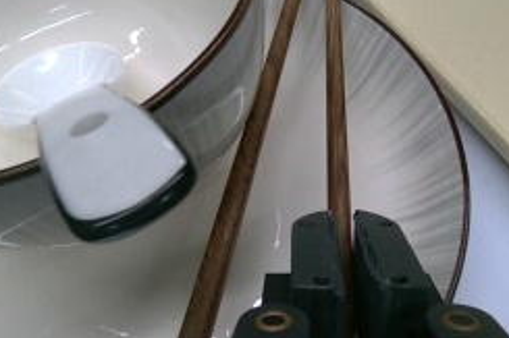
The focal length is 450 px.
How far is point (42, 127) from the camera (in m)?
0.069
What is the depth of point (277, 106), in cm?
16.3
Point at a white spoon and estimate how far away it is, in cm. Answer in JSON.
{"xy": [98, 152], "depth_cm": 6.0}
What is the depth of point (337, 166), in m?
0.119
